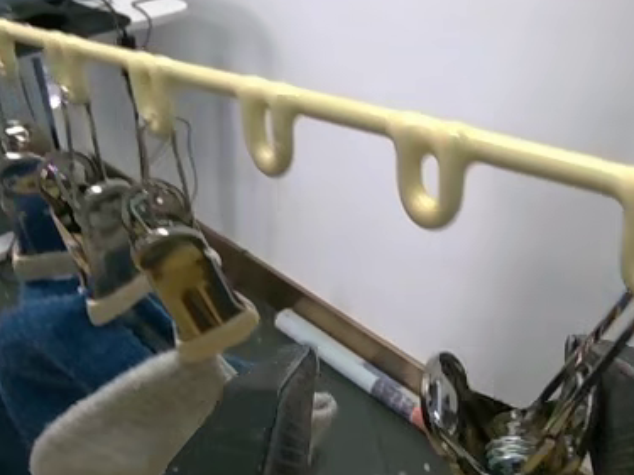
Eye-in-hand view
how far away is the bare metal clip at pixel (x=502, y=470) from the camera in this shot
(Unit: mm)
87 millimeters
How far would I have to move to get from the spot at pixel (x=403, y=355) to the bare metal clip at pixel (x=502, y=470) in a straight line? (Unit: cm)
124.6 centimeters
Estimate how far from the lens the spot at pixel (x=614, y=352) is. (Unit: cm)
8.5 centimeters
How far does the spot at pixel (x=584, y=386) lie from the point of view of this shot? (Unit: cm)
8.5 centimeters
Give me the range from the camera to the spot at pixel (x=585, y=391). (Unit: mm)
85 millimeters
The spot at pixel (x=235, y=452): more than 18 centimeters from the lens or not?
No
